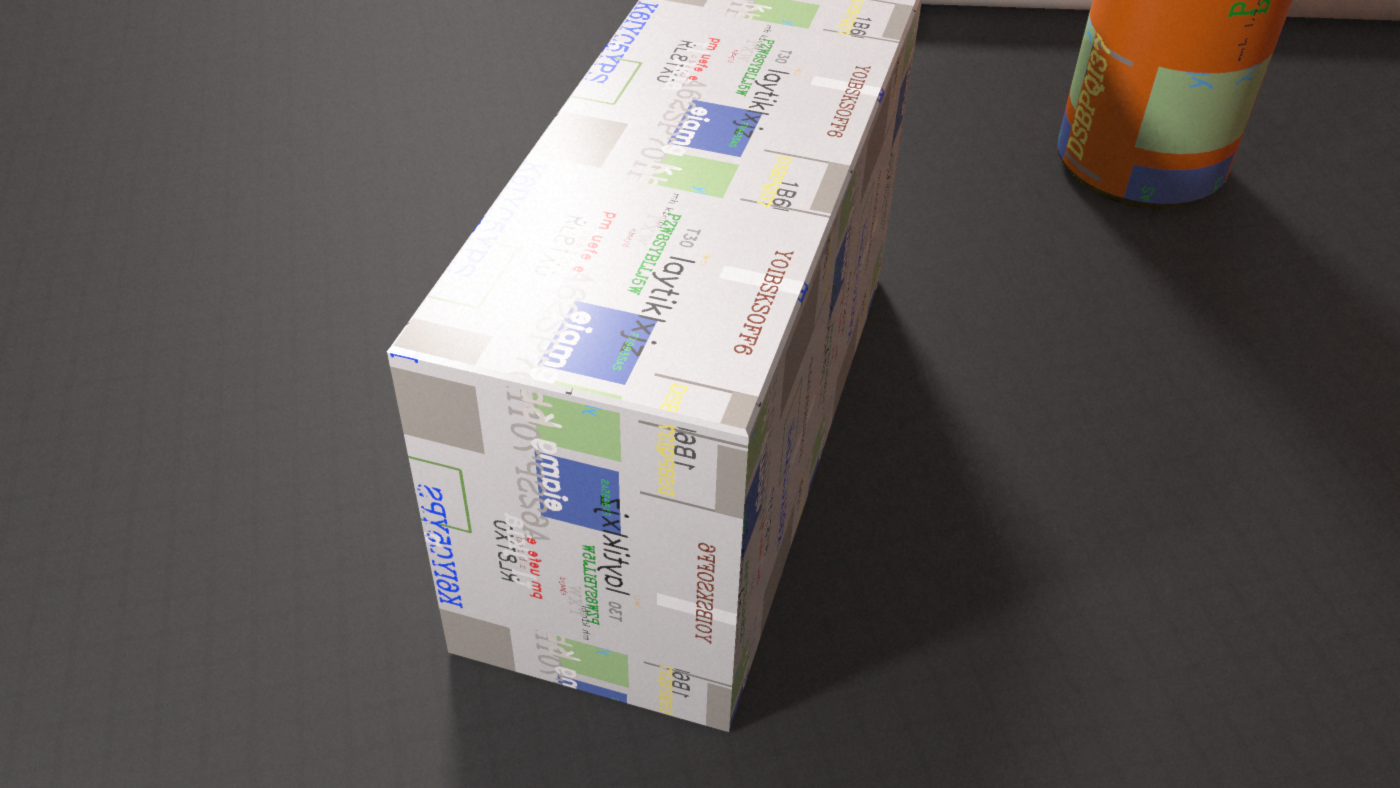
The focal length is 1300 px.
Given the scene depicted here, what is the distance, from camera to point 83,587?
29.0cm

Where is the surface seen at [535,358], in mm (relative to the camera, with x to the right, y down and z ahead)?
(-27, -6, 215)

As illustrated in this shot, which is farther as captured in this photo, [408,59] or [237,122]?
[408,59]

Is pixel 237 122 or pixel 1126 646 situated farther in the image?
pixel 237 122

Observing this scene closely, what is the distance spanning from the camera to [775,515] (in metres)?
0.260

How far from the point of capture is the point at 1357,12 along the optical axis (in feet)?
1.560

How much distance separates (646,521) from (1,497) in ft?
0.579

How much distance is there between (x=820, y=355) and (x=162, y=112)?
268 mm

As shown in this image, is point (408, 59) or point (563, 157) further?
point (408, 59)

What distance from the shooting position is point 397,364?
0.717 ft

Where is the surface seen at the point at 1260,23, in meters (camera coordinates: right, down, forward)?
(0.153, -0.101, 0.354)

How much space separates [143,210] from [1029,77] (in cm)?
29.5

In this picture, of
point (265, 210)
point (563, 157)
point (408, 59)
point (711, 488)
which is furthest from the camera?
point (408, 59)

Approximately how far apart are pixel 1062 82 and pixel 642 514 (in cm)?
29.4

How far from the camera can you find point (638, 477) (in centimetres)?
22.0

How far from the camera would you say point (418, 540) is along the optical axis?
0.989 ft

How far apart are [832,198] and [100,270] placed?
0.230m

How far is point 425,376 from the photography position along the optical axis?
218 millimetres

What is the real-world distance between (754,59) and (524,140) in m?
0.151

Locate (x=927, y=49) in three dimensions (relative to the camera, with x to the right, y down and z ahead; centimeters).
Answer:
(8.2, -12.4, 46.6)

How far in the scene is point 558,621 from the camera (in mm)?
257

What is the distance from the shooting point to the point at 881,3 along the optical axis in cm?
30.5

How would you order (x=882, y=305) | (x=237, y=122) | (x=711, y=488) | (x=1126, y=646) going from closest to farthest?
(x=711, y=488) < (x=1126, y=646) < (x=882, y=305) < (x=237, y=122)
